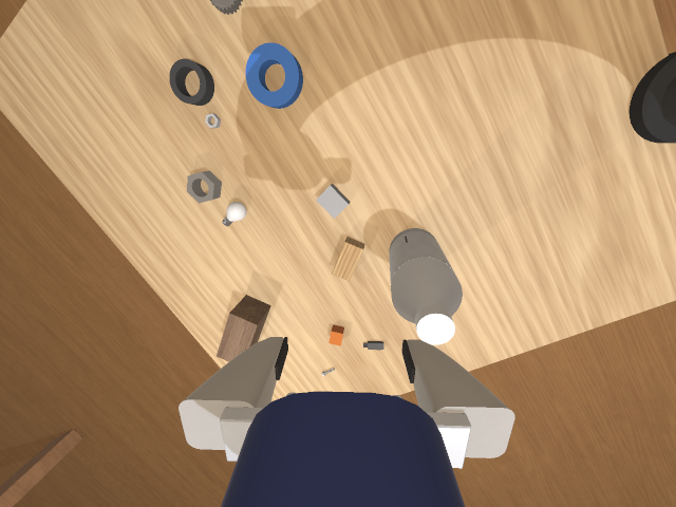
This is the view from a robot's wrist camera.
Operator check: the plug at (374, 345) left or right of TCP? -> Right.
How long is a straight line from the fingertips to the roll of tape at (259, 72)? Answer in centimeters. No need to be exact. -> Approximately 33 cm.
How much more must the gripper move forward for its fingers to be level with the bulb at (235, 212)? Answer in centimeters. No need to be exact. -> Approximately 26 cm.
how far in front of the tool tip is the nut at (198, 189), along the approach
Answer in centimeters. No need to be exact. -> Approximately 28 cm.
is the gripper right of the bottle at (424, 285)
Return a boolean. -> False
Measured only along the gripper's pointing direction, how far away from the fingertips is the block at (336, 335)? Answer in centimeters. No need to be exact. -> Approximately 25 cm.
